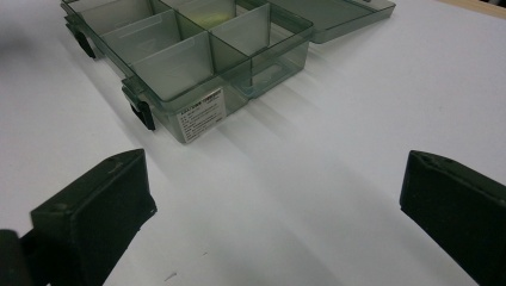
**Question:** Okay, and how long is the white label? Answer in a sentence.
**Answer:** It's about 3.4 cm long.

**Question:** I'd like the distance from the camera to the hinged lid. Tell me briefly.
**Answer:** Approximately 28.0 cm.

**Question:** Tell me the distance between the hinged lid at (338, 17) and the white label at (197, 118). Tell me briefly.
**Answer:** approx 20.9 cm

